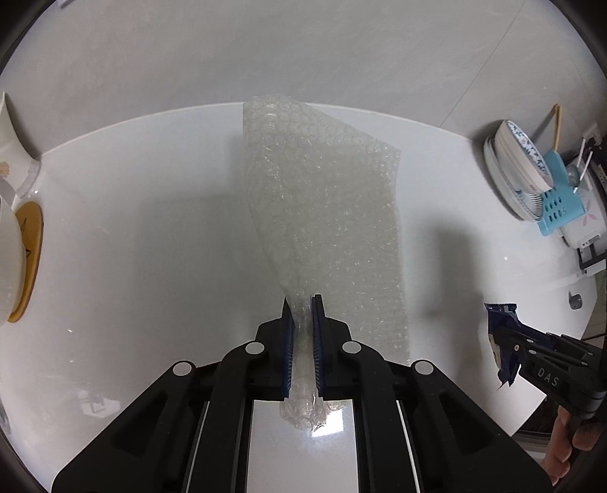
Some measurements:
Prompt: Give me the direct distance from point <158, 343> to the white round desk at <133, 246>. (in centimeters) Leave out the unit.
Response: 9.4

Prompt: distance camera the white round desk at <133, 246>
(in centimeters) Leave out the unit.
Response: 18.2

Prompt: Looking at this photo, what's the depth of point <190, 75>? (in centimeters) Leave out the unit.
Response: 21.1

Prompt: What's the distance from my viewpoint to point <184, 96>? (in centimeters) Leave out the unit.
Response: 24.0

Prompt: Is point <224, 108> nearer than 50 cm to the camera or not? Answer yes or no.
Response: Yes.

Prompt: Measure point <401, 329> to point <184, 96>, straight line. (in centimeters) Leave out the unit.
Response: 38.1

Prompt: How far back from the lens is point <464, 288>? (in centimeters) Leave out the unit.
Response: 21.8

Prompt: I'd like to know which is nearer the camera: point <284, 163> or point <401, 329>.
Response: point <284, 163>

